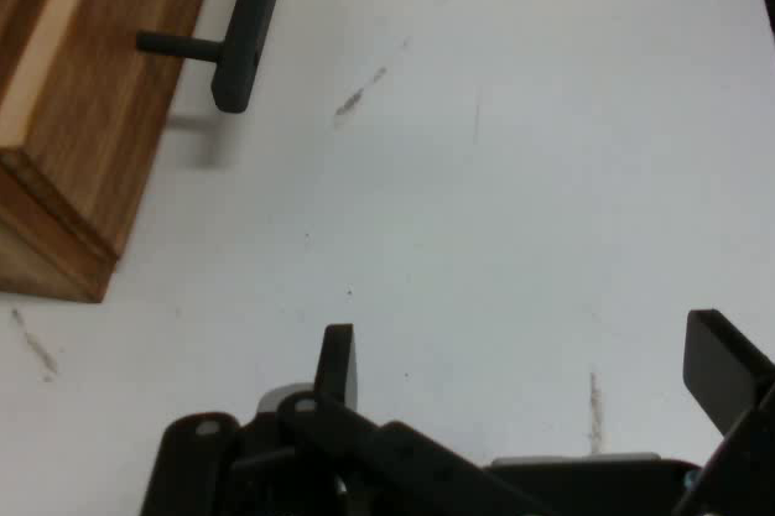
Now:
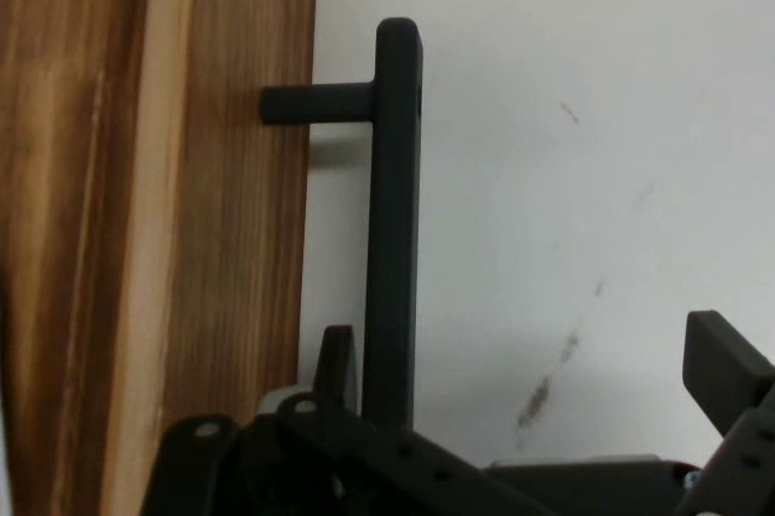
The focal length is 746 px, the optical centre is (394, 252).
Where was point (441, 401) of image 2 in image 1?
[286, 92]
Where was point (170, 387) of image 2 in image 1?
out of view
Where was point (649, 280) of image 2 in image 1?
[435, 42]
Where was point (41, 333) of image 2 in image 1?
out of view
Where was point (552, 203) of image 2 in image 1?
out of view
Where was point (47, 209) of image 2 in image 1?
out of view
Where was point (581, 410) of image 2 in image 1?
[378, 105]
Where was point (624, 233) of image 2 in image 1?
[425, 16]
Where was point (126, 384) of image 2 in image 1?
out of view
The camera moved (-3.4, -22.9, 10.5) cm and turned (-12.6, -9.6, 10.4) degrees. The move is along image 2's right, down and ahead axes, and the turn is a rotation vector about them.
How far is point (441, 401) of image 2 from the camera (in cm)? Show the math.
Same point in image 1: (286, 92)
Lens distortion: small
With the camera's turn undone = (286, 92) rotated by (12.6, 9.6, -10.4) degrees = (364, -74)
Shift in y = -74 - 401 = -475 px
Pixels from centre = -74 - 252 = -326 px
Depth = (focal length * move down - pixels from centre * move ahead) / shift = (746 * (-22.9) - (-326) * 10.5) / (-475) = (-17083.4 - (-3423)) / (-475) = -13660.4 / (-475) = 28.8 cm
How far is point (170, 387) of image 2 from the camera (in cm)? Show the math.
Same point in image 1: out of view, so can't triangulate
Depth: about 19.7 cm
